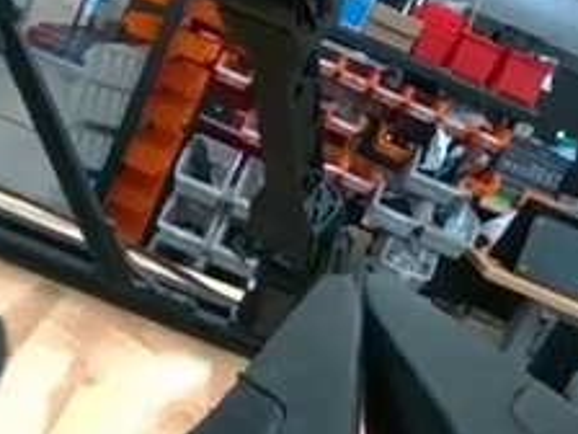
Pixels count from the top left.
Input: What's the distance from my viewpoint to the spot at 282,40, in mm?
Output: About 542 mm from the camera.
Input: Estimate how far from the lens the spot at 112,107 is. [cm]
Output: Its depth is about 270.6 cm.
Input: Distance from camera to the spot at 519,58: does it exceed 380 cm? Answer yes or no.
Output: No
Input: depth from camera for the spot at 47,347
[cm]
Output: I'd estimate 59.5 cm.
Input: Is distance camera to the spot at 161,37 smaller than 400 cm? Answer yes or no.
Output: Yes
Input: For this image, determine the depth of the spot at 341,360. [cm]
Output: I'd say 8.0 cm.
